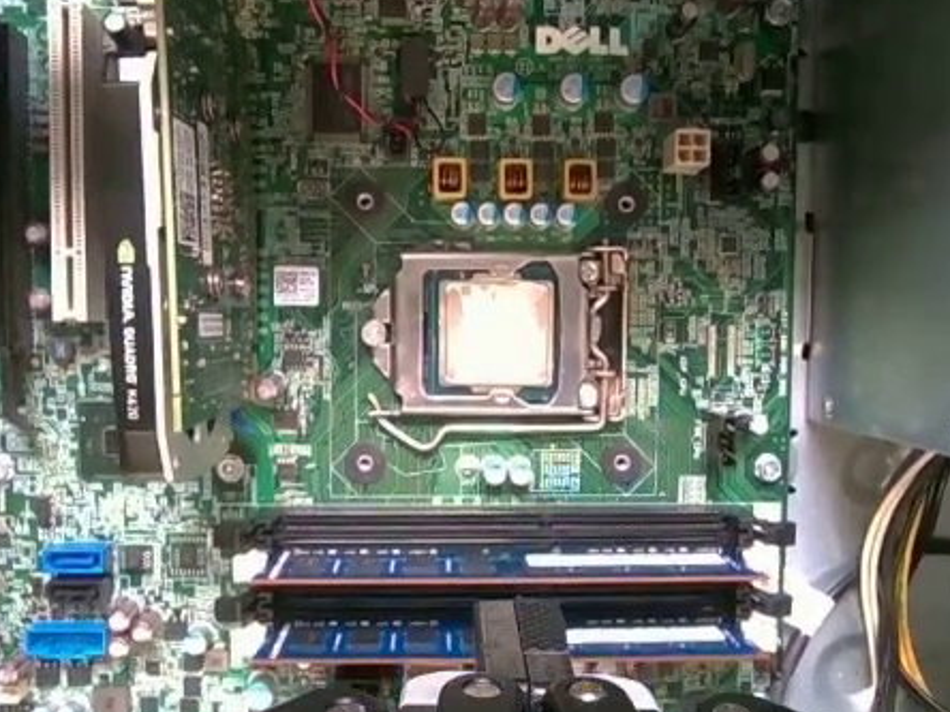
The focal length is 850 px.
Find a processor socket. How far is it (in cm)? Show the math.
Position in the image: (484, 336)
Edges: (362, 337), (625, 337)
Span in the image = 625 - 362 = 263 px
True span ~ 7.6 cm
Depth = focal length * true span / span in the image = 850 * 7.6 / 263 = 24.6 cm
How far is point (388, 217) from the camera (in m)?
0.242
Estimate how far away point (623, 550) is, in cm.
24.0
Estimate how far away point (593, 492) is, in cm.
24.8
